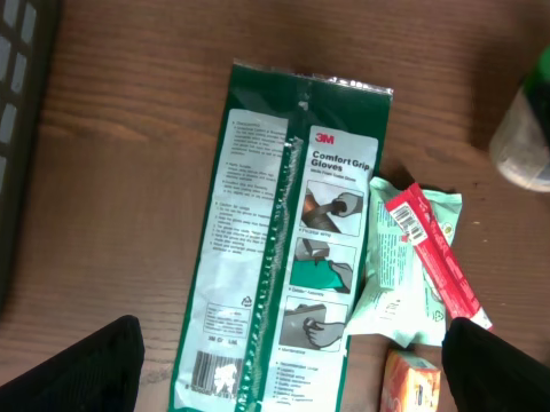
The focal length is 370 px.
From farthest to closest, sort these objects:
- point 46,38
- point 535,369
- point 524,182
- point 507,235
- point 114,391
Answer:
point 507,235
point 46,38
point 524,182
point 114,391
point 535,369

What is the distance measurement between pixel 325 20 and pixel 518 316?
31.6 centimetres

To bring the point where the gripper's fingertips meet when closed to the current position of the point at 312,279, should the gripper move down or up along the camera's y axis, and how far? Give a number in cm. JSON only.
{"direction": "down", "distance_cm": 2.5}

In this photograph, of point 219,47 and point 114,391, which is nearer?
point 114,391

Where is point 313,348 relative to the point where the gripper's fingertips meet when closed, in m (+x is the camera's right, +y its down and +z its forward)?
(0.027, 0.079, 0.198)

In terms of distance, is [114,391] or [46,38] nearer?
[114,391]

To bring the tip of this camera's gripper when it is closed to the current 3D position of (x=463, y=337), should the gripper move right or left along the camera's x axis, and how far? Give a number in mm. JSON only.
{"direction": "right", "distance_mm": 39}

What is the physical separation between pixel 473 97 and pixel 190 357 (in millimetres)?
332

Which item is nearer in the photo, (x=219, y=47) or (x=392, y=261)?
(x=392, y=261)

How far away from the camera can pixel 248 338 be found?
28.9cm

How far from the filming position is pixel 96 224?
307 mm

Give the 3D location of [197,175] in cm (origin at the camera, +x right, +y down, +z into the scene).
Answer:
(-6.4, -2.5, 31.4)

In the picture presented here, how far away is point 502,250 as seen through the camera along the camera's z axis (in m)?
0.323

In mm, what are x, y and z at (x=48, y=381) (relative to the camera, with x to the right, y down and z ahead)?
(-40, 31, 67)

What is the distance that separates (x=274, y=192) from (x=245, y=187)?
24mm

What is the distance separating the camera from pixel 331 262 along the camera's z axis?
0.301 metres

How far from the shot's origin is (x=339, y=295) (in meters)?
0.299

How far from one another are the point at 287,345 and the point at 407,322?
0.315 feet

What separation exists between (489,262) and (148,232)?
29.6cm

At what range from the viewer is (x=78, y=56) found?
1.042 feet

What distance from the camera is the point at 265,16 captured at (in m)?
0.329

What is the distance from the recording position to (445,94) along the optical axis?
332 mm

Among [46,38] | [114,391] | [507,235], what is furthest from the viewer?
[507,235]

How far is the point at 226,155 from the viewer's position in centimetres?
30.6

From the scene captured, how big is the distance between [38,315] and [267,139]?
0.753 ft

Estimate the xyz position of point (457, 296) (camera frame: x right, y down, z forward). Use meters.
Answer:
(0.148, 0.074, 0.293)

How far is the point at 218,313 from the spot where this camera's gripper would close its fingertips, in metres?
0.207
